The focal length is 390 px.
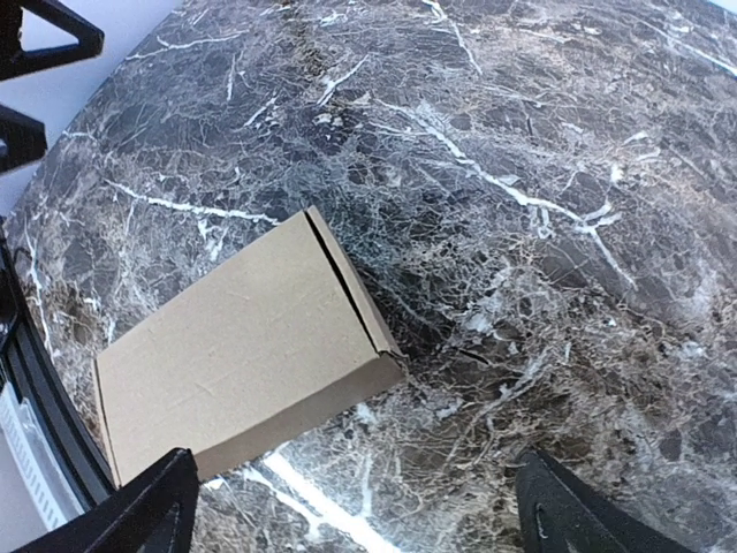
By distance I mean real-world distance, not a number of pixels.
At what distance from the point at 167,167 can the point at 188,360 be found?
0.232 meters

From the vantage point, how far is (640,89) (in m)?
0.229

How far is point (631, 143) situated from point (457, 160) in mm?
128

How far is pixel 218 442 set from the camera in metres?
0.174

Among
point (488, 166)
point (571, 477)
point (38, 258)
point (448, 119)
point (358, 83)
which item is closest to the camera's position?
point (571, 477)

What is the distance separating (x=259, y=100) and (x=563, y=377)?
334 millimetres

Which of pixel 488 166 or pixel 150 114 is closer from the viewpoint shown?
pixel 488 166

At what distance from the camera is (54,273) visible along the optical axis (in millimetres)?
353

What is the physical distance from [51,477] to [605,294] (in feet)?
1.522

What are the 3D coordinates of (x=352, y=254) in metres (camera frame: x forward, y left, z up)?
(0.249, 0.003, 0.015)

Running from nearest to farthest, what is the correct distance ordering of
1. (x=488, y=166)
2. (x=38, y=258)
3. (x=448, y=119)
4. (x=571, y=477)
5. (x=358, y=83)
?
(x=571, y=477) < (x=488, y=166) < (x=448, y=119) < (x=358, y=83) < (x=38, y=258)

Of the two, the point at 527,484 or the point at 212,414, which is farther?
the point at 212,414

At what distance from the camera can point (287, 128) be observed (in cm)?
31.1

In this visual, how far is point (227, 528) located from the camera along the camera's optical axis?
0.675 feet

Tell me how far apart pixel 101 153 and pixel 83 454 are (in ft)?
1.157

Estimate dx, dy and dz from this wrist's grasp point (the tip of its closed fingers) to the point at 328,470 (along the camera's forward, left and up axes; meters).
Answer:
(0.111, 0.017, -0.057)

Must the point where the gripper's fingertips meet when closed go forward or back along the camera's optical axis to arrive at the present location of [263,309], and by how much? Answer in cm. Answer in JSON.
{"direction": "forward", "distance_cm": 9.9}

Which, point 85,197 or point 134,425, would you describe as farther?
point 85,197

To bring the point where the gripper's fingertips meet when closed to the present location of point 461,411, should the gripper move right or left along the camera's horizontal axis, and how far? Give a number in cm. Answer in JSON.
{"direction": "right", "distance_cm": 5.4}

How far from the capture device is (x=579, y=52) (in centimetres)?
25.7

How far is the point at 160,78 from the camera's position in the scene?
1.410ft

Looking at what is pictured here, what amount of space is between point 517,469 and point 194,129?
0.392 m

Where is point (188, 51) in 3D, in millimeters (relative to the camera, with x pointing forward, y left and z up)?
(437, 228, 303)

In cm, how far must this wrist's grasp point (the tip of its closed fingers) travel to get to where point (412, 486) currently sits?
11.5

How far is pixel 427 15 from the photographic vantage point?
32.1 centimetres

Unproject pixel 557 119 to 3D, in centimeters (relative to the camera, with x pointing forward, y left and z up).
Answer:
(24.1, -14.2, 11.2)

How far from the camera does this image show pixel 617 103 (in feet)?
0.759
